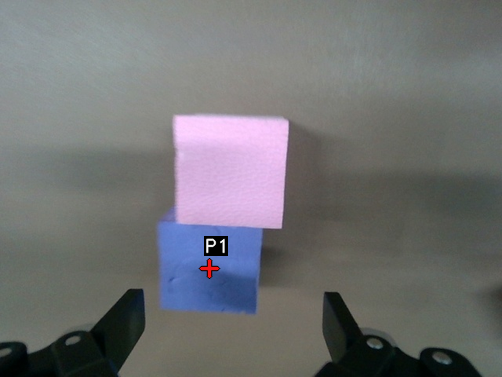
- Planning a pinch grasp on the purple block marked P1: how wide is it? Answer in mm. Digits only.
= 61
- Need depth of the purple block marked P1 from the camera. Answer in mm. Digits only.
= 183
